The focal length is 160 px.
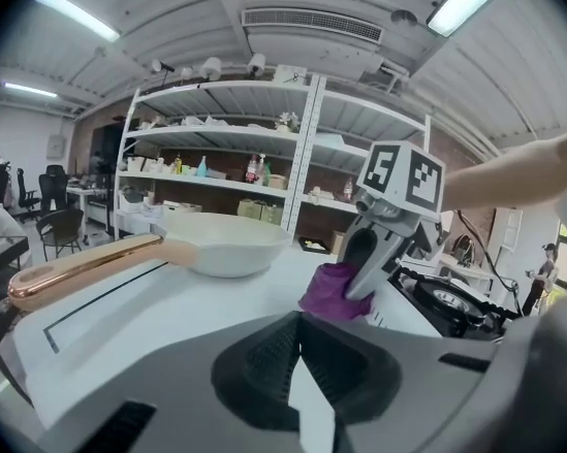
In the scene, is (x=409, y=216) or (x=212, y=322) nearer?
(x=409, y=216)

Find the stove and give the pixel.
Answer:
[458,304]

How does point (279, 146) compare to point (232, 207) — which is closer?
point (279, 146)

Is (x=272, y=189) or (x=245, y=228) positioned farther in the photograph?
(x=272, y=189)

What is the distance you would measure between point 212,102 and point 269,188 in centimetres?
124.2

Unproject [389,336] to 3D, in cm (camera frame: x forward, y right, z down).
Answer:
(5.5, 5.1, 5.4)

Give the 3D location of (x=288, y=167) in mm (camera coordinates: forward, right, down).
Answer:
(1717, 53, -665)

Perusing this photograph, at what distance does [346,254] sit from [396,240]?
8.1 cm

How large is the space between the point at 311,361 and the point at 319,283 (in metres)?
0.10

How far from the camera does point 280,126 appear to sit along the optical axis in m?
1.11

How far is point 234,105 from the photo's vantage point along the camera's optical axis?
1.43m

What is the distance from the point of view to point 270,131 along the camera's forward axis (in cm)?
107.1

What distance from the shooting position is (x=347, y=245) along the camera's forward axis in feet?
0.70

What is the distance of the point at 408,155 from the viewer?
11.3 cm

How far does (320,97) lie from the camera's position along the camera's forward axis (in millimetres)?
1002

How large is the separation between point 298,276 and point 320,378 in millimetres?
298

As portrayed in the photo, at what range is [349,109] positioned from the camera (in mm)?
1118

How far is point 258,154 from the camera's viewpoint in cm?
169.0
